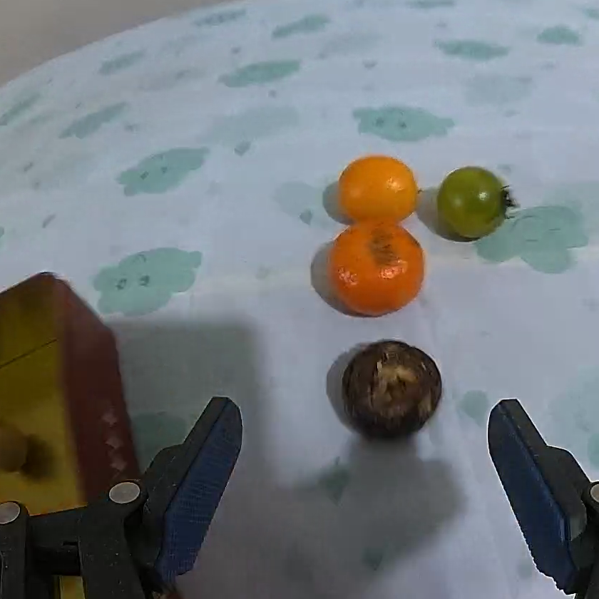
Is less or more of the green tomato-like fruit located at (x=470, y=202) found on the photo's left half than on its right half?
Less

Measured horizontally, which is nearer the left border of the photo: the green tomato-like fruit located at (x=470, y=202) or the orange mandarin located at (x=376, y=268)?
The orange mandarin

